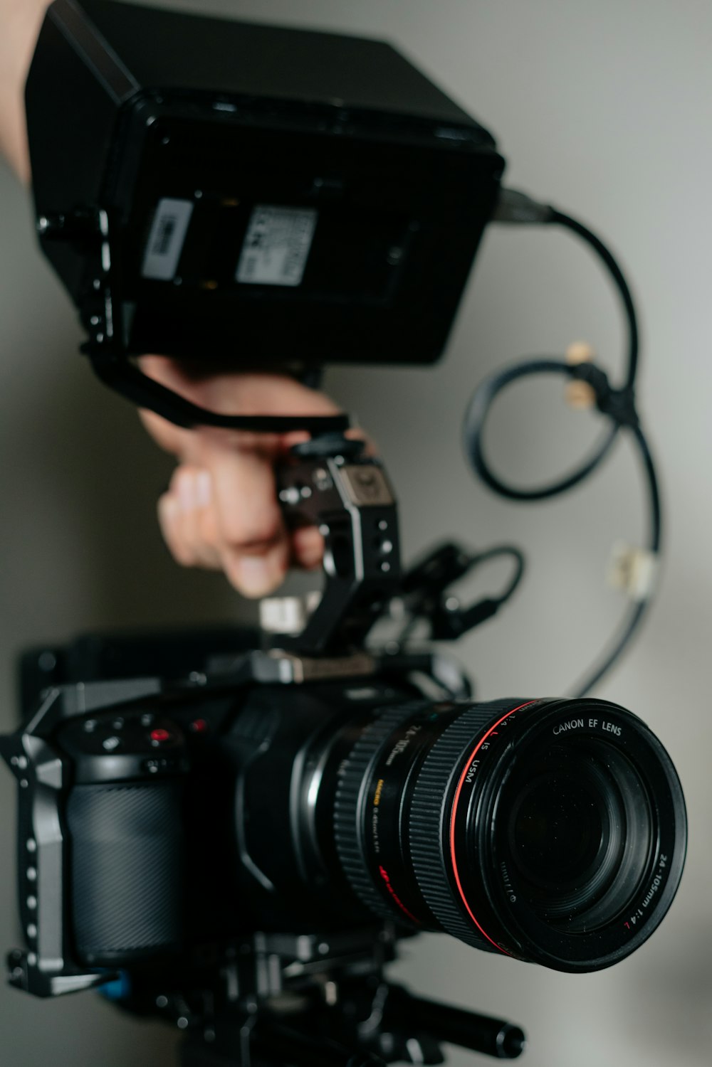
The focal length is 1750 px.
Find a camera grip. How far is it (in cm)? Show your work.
Location: (126, 870)
Opposite edges: (124, 962), (128, 784)
Size in the image = √((128 - 124)² + (962 - 784)²) = 178 px
True size ≈ 6.6 cm
Distance = focal length · true size / size in the image = 1750 · 6.6 / 178 = 64.9 cm
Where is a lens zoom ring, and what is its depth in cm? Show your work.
Location: (433, 813)
Opposite edges: (444, 928), (468, 708)
Size in the image = √((468 - 444)² + (928 - 708)²) = 221 px
True size ≈ 7.4 cm
Distance = focal length · true size / size in the image = 1750 · 7.4 / 221 = 58.6 cm
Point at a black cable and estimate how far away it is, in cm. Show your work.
Location: (605, 403)
Opposite edges: (537, 203), (609, 668)
Size in the image = √((609 - 537)² + (668 - 203)²) = 471 px
True size ≈ 20.1 cm
Distance = focal length · true size / size in the image = 1750 · 20.1 / 471 = 74.7 cm
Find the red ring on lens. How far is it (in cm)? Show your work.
Location: (455, 815)
Opposite edges: (480, 932), (498, 719)
Size in the image = √((498 - 480)² + (932 - 719)²) = 214 px
True size ≈ 7.0 cm
Distance = focal length · true size / size in the image = 1750 · 7.0 / 214 = 57.2 cm
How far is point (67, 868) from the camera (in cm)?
65.0
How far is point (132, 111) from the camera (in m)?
0.622
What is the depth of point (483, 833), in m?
0.556
